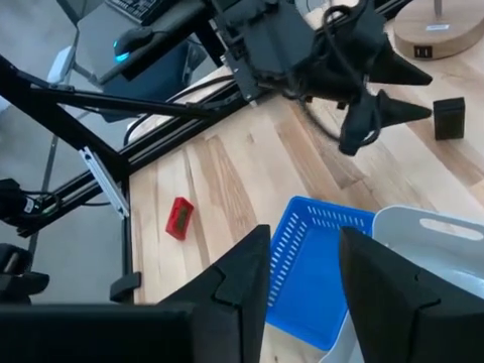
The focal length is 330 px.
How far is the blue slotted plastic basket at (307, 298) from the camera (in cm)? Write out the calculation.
Actual size ~ 15.5 cm
Edge pixels: (290, 334), (331, 204)
Size in pixels = sqrt((331 - 290)**2 + (334 - 204)**2) = 136 px
Distance = focal length * actual size / size in pixels = 330 * 15.5 / 136 = 37.6 cm
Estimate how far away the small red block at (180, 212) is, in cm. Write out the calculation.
Actual size ~ 6.4 cm
Edge pixels: (174, 236), (185, 199)
Size in pixels = sqrt((185 - 174)**2 + (236 - 199)**2) = 39 px
Distance = focal length * actual size / size in pixels = 330 * 6.4 / 39 = 54.2 cm
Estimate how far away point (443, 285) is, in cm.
6.6
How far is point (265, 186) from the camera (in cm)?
53.0
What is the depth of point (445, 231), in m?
0.334
